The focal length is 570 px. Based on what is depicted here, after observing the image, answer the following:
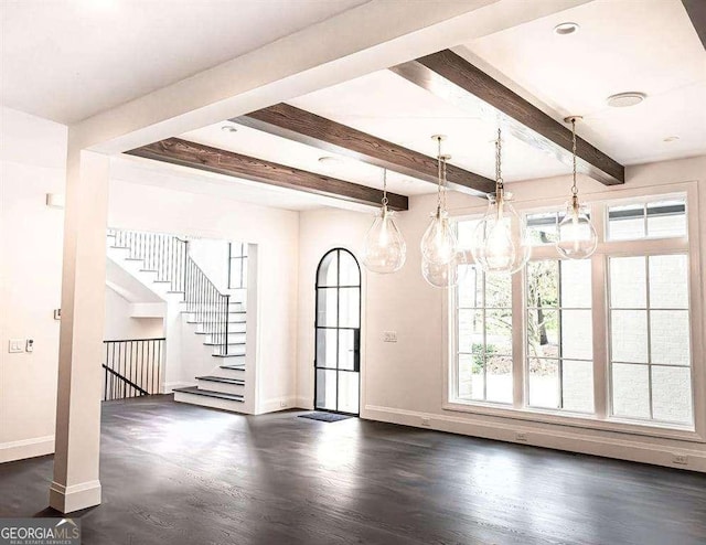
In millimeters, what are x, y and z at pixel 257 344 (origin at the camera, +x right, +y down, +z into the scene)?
(-1318, 998, 7887)

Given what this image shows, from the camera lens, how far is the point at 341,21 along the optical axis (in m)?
2.63

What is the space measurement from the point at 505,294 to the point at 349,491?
10.1 ft

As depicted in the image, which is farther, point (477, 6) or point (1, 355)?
point (1, 355)

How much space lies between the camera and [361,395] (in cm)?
758

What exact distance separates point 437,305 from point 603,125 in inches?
123

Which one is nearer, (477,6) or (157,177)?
(477,6)

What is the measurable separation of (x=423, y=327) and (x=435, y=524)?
3.40 metres

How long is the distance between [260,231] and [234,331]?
3112 millimetres

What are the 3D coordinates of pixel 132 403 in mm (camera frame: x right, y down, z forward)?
(-3333, 1980, 8648)

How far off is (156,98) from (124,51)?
565mm

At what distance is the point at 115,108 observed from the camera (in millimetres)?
3887

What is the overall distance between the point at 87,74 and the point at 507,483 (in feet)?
14.0

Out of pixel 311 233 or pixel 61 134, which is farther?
pixel 311 233

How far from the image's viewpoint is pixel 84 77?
11.1 ft

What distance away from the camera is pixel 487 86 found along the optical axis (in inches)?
133

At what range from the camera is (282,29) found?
9.12 ft

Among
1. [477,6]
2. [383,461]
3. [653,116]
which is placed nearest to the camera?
[477,6]

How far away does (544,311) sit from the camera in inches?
246

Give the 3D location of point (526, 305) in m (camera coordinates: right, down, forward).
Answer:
(1.93, 0.36, 6.33)

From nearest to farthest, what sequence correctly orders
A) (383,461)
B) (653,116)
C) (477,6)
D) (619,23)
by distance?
(477,6) < (619,23) < (653,116) < (383,461)

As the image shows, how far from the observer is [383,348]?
24.3ft

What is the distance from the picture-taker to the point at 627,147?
194 inches
